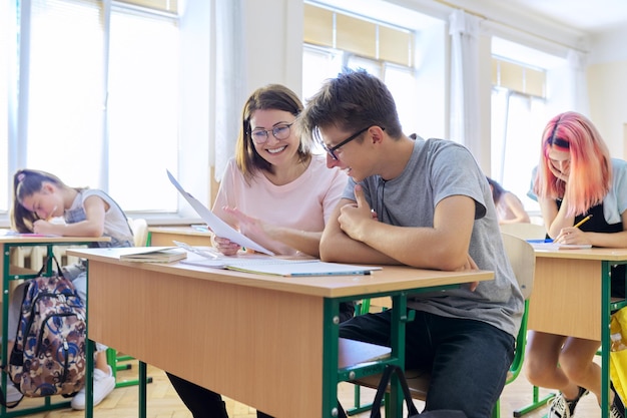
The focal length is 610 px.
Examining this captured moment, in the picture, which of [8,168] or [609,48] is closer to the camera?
[8,168]

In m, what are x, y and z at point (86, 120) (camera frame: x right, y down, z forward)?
(-1.41, -0.55, 3.79)

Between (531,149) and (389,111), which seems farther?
(531,149)

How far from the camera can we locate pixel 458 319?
1355mm

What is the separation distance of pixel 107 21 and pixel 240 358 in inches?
129

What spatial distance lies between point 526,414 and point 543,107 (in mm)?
6002

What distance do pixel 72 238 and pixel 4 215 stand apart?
3.81 feet

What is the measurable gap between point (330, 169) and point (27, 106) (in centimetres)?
251

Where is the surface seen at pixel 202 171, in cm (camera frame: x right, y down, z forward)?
(-76, -25, 419)

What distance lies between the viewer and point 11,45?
3609 millimetres

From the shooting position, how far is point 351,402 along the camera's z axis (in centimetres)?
271

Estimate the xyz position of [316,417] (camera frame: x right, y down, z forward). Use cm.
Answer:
(0, 36, 104)

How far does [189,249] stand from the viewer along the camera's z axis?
5.84 ft

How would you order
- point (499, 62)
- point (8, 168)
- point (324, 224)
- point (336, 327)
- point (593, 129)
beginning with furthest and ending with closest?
1. point (499, 62)
2. point (8, 168)
3. point (593, 129)
4. point (324, 224)
5. point (336, 327)

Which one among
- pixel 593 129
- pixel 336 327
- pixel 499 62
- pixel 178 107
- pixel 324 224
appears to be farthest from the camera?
pixel 499 62

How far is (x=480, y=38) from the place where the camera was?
6.14 meters

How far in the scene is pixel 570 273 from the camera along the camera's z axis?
81.9 inches

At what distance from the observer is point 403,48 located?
19.7 ft

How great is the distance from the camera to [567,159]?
7.72 ft

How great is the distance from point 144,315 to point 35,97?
8.53 feet

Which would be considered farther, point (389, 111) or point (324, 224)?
point (324, 224)

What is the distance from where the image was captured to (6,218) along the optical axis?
11.4 ft

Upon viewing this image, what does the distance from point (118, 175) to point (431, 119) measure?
124 inches
